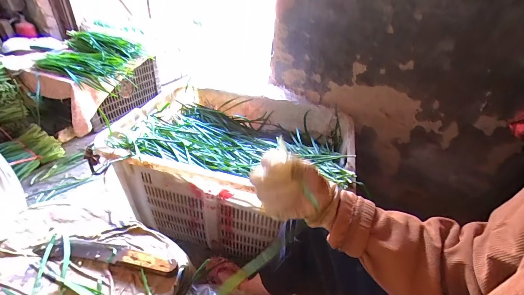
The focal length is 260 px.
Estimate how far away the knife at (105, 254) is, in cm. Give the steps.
Edges: (50, 249), (177, 266)
Physical size across the view ~ 23.9 cm
Apparent size = sqrt((177 - 50)**2 + (266 - 249)**2) = 128 px
Depth = focal length * physical size / apparent size = 260 * 23.9 / 128 = 48.5 cm
